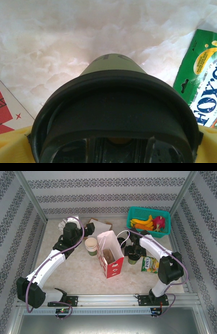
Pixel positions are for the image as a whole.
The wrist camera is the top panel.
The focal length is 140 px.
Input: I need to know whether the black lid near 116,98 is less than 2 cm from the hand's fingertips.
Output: No.
